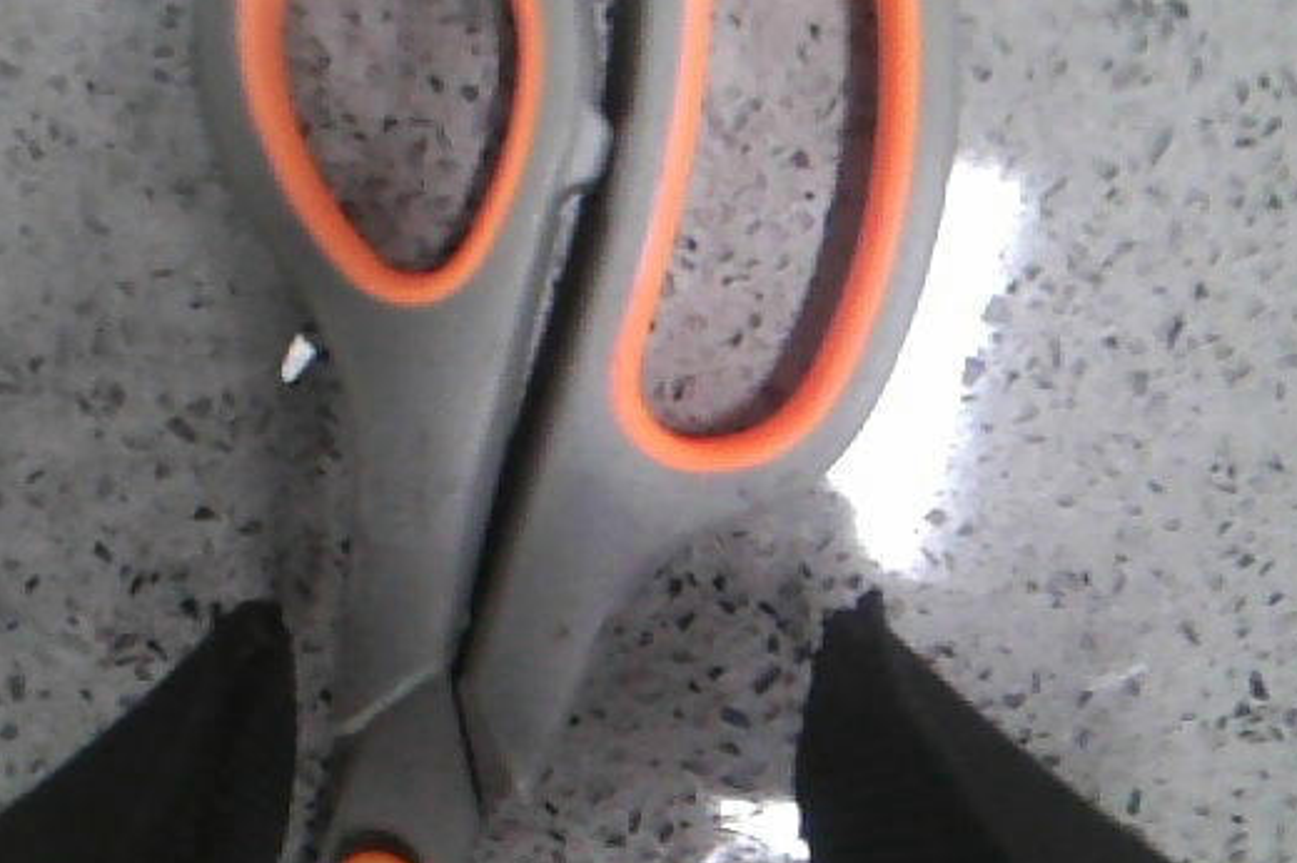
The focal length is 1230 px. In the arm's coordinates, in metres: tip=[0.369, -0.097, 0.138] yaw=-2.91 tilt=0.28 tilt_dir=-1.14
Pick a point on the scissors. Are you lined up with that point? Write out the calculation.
Scissors: pixel (522, 487)
Spot straight below the gripper: (555, 650)
Offset right in the image ≈ -0.004 m
Offset up in the image ≈ 0.017 m
Image right, in the arm's axes = (cos(yaw), sin(yaw)) = (cos(-2.91), sin(-2.91)) = (-0.973, -0.230)
Image up, in the arm's axes = (-sin(yaw), cos(yaw)) = (0.230, -0.973)
Move = offset right × image right + offset up × image up = -0.004 × (-0.973, -0.230) + 0.017 × (0.230, -0.973) = (0.008, -0.016) m
Target = tip + move = (0.369, -0.097) + (0.008, -0.016) = (0.377, -0.113) m
Distance to move = √(0.008² + (-0.016)²) = 0.018 m
Lined up (within 0.02 m)? 0.018 < 0.02, so yes
